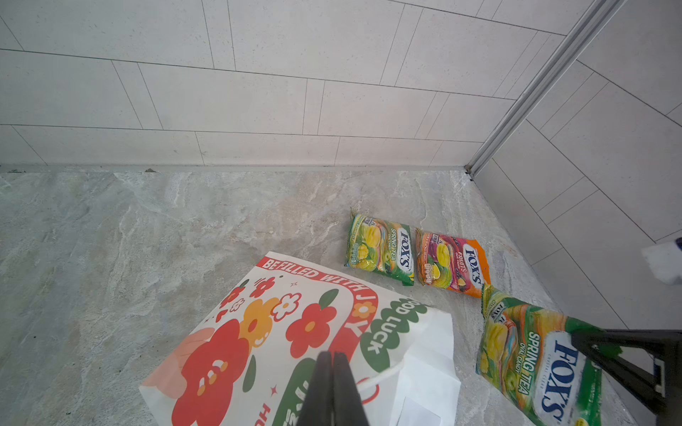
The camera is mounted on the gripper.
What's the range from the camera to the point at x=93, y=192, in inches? 18.6 in
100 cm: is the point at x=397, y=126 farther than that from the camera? No
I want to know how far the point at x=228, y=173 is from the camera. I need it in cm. 56.0 cm
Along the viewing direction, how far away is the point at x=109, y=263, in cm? 40.4 cm
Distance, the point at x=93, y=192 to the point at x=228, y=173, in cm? 25.3 cm
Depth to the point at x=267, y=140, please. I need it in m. 0.570 m
